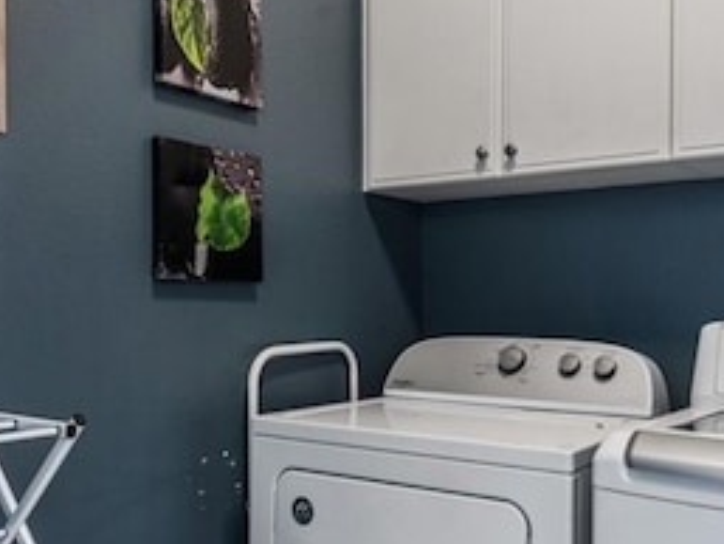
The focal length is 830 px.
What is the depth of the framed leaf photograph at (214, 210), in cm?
180.7
